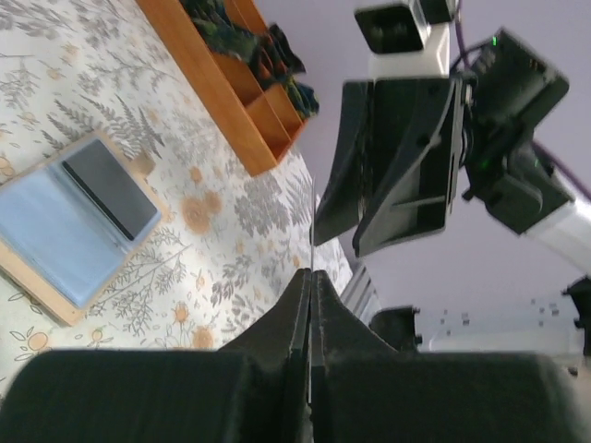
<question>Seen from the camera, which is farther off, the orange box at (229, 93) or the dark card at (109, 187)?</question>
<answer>The orange box.</answer>
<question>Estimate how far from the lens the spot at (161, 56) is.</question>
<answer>507 millimeters.</answer>
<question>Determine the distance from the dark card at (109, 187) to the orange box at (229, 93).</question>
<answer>235 millimeters.</answer>
